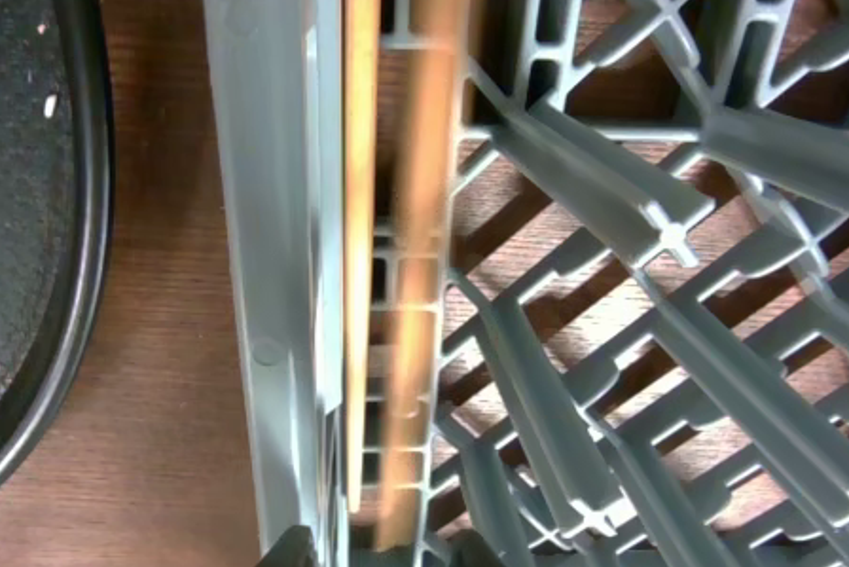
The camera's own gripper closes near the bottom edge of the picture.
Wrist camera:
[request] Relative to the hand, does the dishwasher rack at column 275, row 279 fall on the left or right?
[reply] left
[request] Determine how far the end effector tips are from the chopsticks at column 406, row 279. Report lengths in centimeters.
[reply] 9.3
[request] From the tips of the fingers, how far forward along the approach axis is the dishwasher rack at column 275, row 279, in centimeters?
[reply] 0.6
